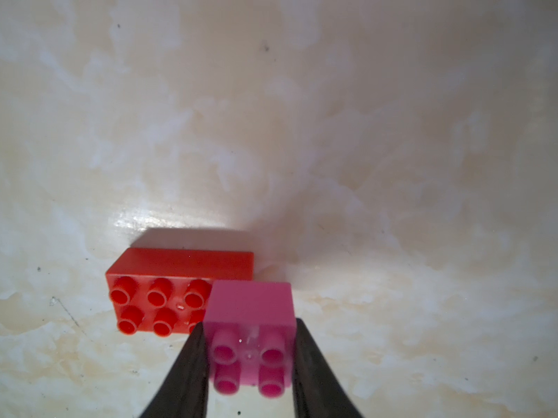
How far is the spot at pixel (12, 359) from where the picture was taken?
0.139 meters
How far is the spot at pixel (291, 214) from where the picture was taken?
0.109 meters
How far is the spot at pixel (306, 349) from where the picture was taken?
0.079 meters
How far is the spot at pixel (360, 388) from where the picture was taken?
0.155 meters
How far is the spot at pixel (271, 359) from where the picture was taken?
0.081 meters
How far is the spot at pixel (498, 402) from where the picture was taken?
0.161 meters
